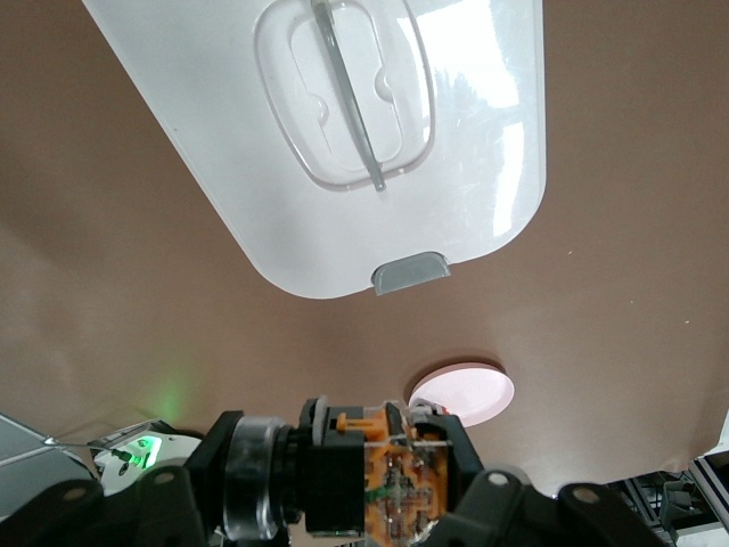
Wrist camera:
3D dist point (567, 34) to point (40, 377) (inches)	31.3
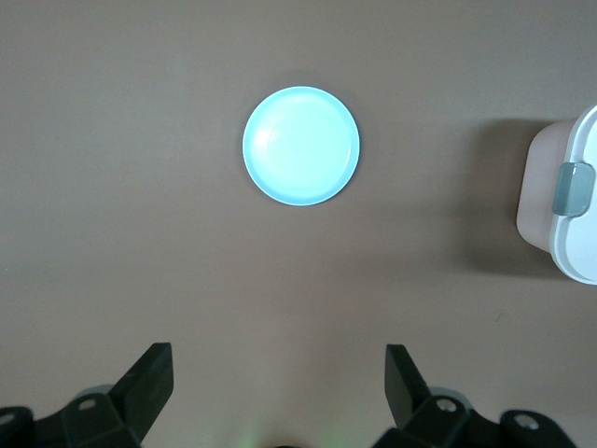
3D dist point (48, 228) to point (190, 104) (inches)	13.2
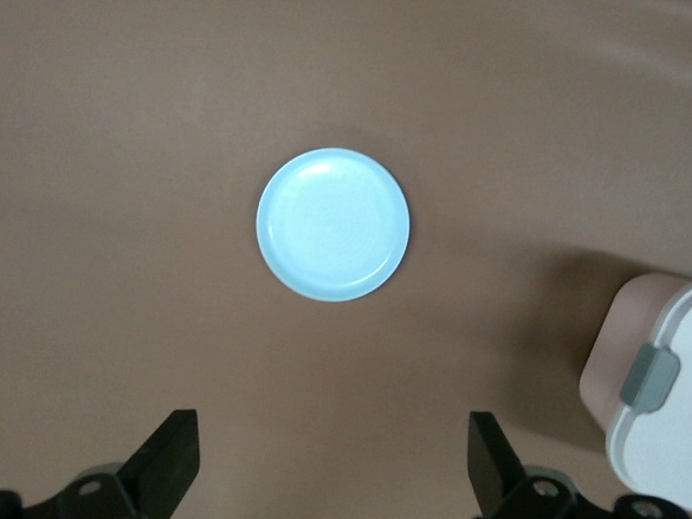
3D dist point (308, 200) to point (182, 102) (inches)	7.6
